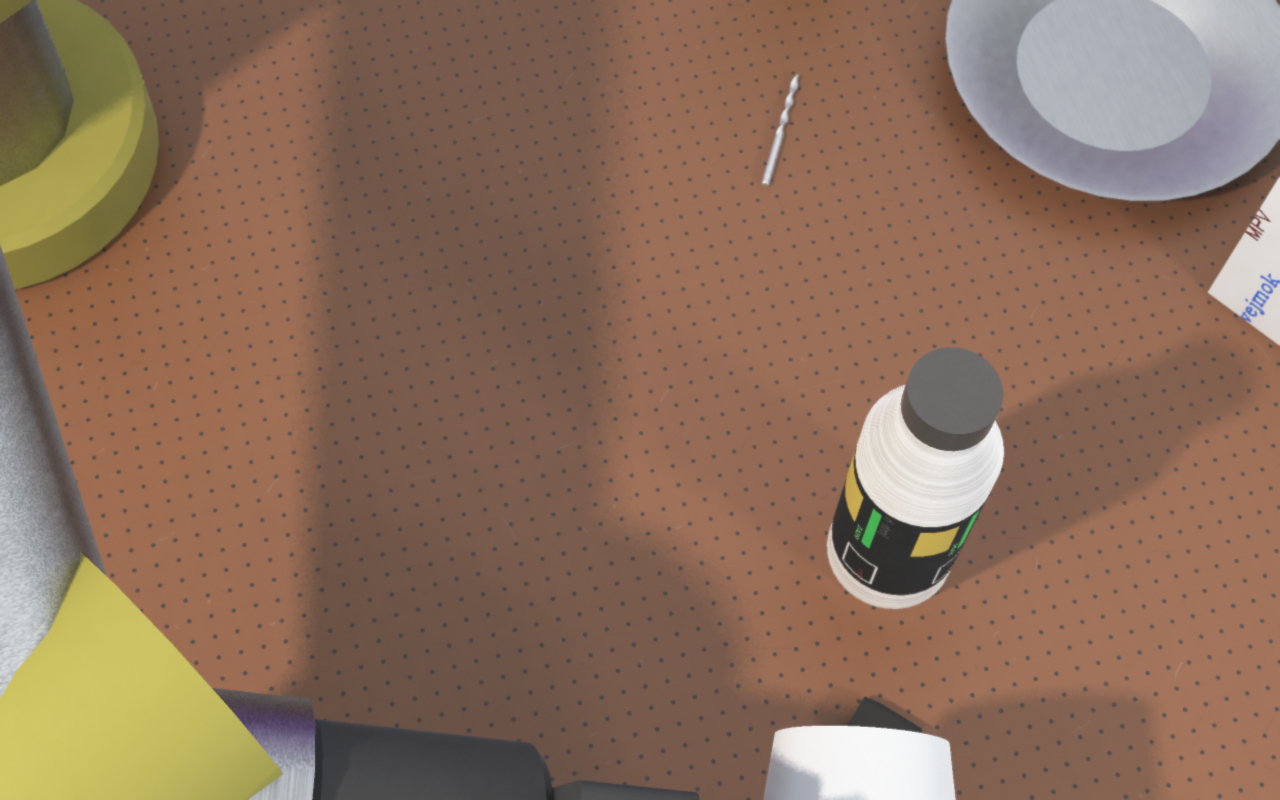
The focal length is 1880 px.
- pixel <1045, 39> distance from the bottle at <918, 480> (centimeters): 28.4
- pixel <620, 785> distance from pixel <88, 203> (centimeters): 35.4
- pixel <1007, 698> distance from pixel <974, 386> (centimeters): 15.3
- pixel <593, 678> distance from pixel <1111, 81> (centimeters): 34.1
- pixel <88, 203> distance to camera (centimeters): 72.4
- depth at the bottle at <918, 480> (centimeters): 60.3
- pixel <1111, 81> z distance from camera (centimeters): 79.7
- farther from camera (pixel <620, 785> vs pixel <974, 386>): pixel <974, 386>
